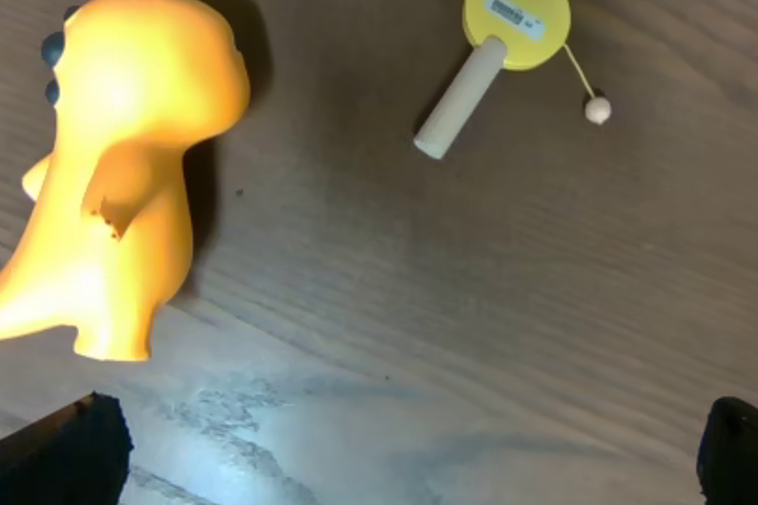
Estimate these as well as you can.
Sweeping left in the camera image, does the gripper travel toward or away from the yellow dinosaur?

toward

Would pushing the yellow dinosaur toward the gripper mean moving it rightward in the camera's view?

yes

